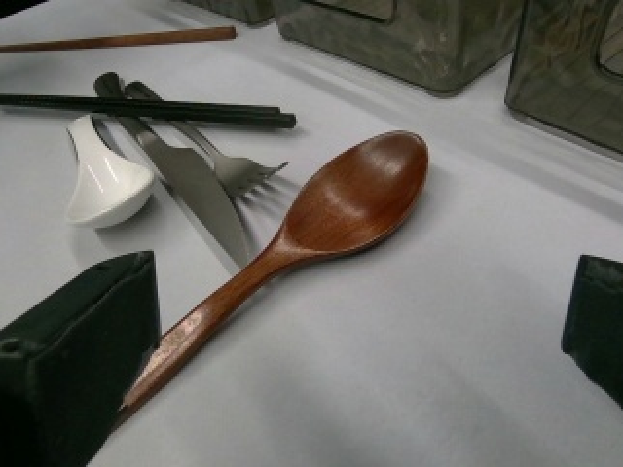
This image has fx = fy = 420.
**Question:** Say whether the surface at [248, 117] sits closer to the lens than the surface at [78, 335] does. (Y/N)
**Answer:** N

**Question:** Say whether the surface at [261, 388] sits closer to the lens than the surface at [452, 183] does. (Y/N)
**Answer:** Y

**Question:** Say whether the surface at [347, 30] sits closer to the lens than the surface at [448, 34] does. (Y/N)
**Answer:** N

**Question:** If you measured straight from the surface at [248, 117] to the surface at [448, 34] with a ruler, what would you get?
**Answer:** 10.5cm

**Question:** what is distance of the surface at [468, 96] to the camera
**Answer:** 21.2cm

